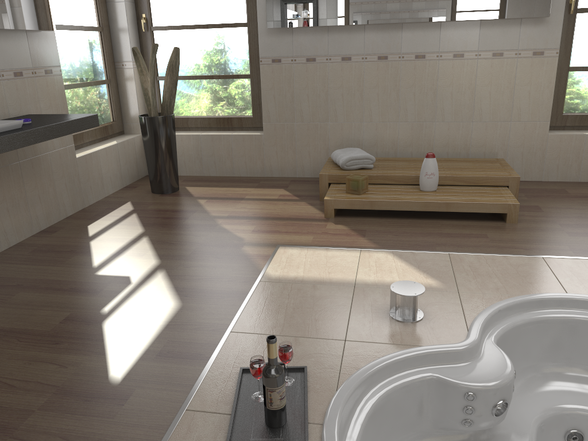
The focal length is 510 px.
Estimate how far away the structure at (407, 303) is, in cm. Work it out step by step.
Endpoints: (407, 280), (407, 322)
Real size ≈ 18.4 cm
Size in the image = 322 − 280 = 42 px
Distance = focal length × real size ÷ size in the image = 510 × 18.4 ÷ 42 = 223.4 cm
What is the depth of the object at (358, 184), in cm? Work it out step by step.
Endpoints: (345, 184), (368, 184)
Real size ≈ 16.3 cm
Size in the image = 368 − 345 = 23 px
Distance = focal length × real size ÷ size in the image = 510 × 16.3 ÷ 23 = 361.4 cm
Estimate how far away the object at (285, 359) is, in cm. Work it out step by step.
Endpoints: (283, 341), (290, 386)
Real size ≈ 16.0 cm
Size in the image = √((290 − 283)² + (386 − 341)²) = 46 px
Distance = focal length × real size ÷ size in the image = 510 × 16.0 ÷ 46 = 177.4 cm
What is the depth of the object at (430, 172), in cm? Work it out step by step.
Endpoints: (428, 152), (428, 191)
Real size ≈ 27.5 cm
Size in the image = 191 − 152 = 39 px
Distance = focal length × real size ÷ size in the image = 510 × 27.5 ÷ 39 = 359.6 cm
